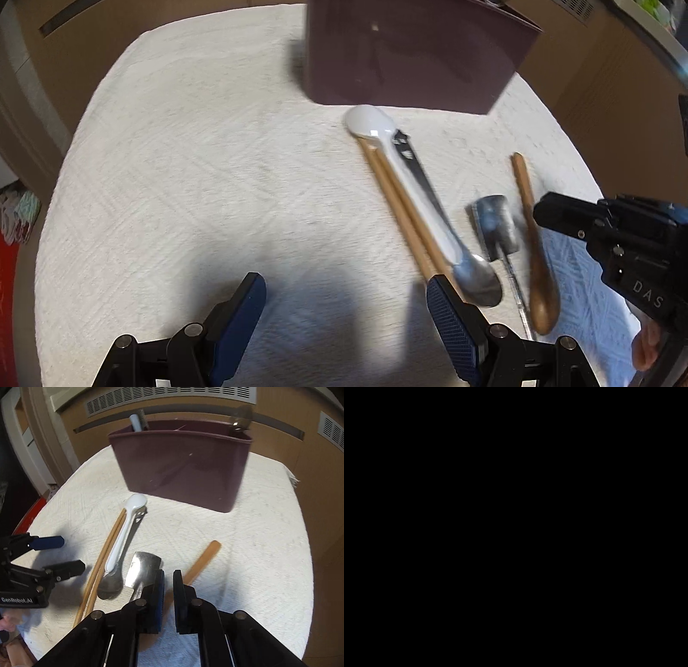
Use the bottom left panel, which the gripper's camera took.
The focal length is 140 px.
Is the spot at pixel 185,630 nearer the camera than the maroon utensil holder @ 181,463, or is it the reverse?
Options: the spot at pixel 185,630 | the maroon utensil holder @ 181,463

the spot at pixel 185,630

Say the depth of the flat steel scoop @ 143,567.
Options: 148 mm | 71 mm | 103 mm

148 mm

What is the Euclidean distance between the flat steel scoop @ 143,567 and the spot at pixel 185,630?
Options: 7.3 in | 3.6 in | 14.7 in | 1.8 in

3.6 in

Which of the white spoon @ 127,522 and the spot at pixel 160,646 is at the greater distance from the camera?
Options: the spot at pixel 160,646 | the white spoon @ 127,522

the white spoon @ 127,522

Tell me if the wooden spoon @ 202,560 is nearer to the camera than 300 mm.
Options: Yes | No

Yes

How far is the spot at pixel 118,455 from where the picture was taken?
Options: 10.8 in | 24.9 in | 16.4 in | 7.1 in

7.1 in

